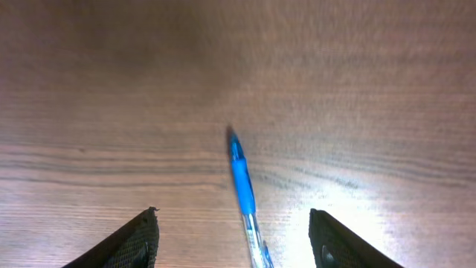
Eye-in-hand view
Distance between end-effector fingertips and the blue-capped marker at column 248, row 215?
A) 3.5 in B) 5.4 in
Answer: A) 3.5 in
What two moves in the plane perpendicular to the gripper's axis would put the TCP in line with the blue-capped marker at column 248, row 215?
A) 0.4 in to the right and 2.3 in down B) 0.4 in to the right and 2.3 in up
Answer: A) 0.4 in to the right and 2.3 in down
